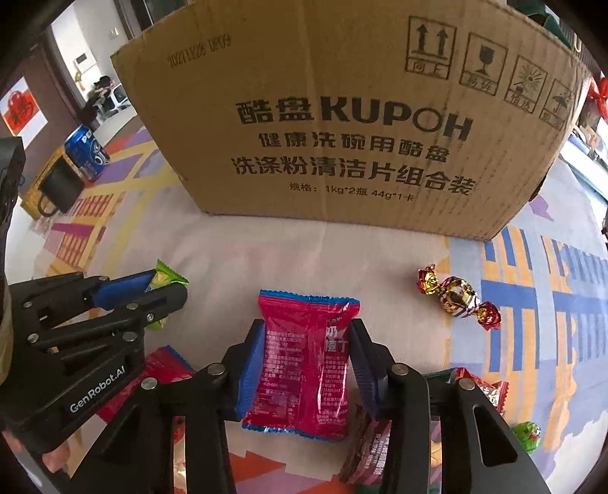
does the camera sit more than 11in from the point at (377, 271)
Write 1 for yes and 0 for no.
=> 0
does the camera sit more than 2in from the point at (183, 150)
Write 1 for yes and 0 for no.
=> 1
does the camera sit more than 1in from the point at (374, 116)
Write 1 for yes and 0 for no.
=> 1
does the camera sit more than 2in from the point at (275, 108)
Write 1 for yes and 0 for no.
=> 1
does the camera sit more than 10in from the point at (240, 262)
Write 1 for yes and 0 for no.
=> 0
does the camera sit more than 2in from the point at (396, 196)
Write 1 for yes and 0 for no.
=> 1
